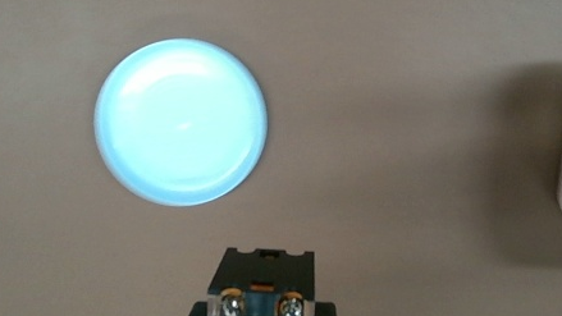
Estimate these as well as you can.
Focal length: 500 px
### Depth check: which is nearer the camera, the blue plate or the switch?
the switch

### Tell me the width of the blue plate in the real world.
roughly 19.4 cm

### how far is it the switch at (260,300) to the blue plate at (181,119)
roughly 45.7 cm

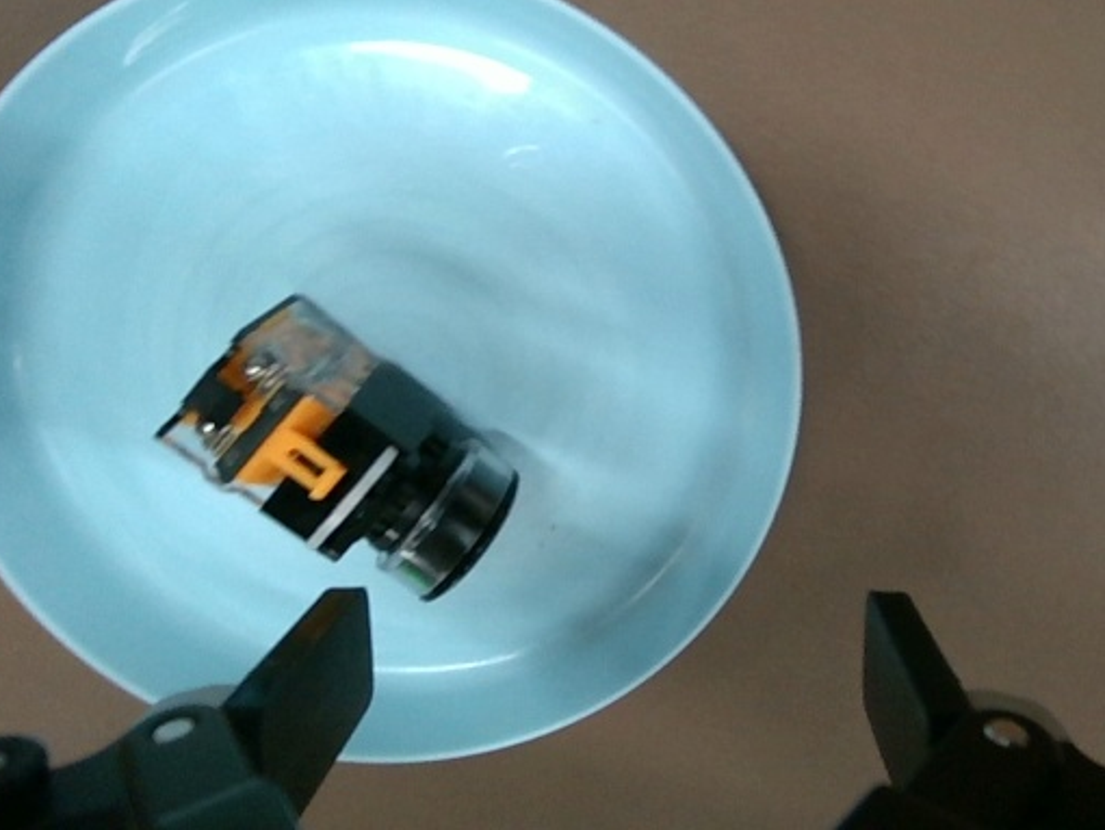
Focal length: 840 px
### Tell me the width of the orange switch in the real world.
roughly 4.2 cm

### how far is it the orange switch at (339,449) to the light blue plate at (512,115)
roughly 7.9 cm

